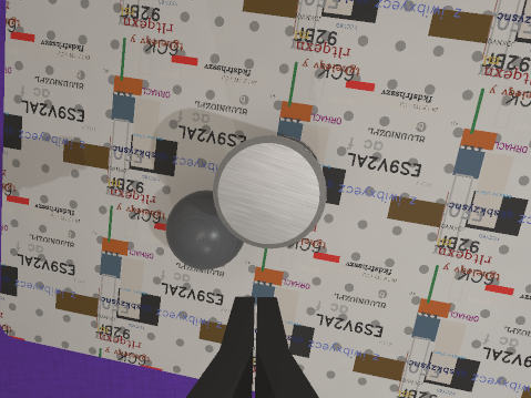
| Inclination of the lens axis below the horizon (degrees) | 78 |
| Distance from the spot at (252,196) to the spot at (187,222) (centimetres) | 8.8 |
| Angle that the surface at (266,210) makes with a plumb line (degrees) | 90 |
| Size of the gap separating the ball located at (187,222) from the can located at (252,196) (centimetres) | 1.0 |
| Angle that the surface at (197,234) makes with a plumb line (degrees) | 81 |
